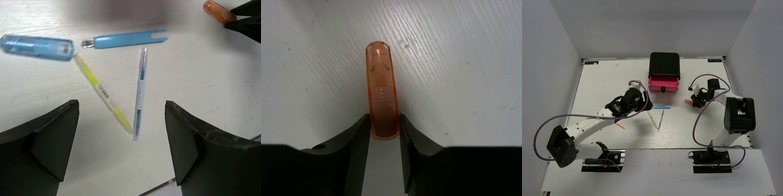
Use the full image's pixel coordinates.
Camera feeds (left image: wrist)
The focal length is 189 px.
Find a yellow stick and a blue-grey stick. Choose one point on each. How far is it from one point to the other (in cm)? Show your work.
Yellow stick: at (103, 93), depth ≈ 28.4 cm
Blue-grey stick: at (140, 92), depth ≈ 30.9 cm
Gap in the image plane ≈ 5.7 cm
Depth gap = 30.9 - 28.4 = 2.5 cm
Total distance = √(gap in the image plane² + depth gap²) = √(5.7² + 2.5²) = 6.2 cm
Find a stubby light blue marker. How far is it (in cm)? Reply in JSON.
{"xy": [36, 46], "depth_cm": 23.2}
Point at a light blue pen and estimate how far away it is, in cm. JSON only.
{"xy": [129, 38], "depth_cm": 28.8}
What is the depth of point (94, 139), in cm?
28.6
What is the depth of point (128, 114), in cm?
30.6
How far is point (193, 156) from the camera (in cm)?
8.3
